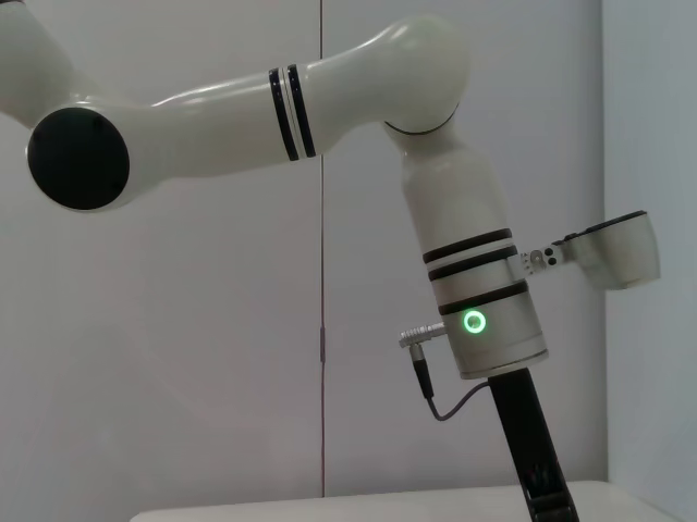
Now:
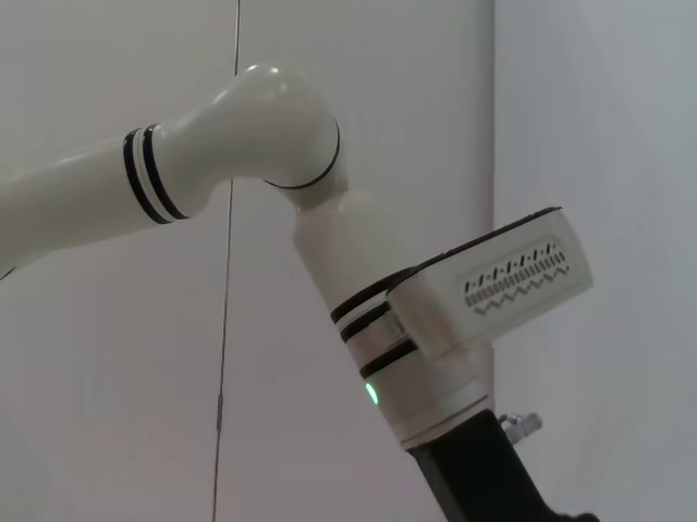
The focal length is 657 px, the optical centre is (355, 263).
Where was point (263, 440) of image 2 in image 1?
[366, 371]
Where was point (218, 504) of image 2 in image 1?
[326, 430]
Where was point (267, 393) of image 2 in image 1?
[368, 325]
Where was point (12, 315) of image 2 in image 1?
[124, 256]
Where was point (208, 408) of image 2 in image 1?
[312, 340]
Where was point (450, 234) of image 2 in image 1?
[554, 154]
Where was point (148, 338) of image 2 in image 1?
[251, 274]
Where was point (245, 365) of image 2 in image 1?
[345, 298]
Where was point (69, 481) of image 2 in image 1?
[187, 409]
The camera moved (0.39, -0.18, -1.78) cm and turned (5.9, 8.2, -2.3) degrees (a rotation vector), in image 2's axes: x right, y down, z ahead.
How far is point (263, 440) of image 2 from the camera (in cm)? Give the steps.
Match in image 1: (366, 371)
Lens distortion: small
Without the rotation = (366, 371) rotated by (-5.9, -8.2, 2.3) degrees = (265, 442)
Disparity in x = 265 - 263 = 2 px, too small to triangulate
Depth ≈ 83.0 cm
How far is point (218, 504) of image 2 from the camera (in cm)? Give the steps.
Match in image 1: (326, 430)
Lens distortion: small
Without the rotation = (326, 430) rotated by (-5.9, -8.2, 2.3) degrees = (219, 505)
Disparity in x = 219 - 218 = 1 px, too small to triangulate
Depth ≈ 81.2 cm
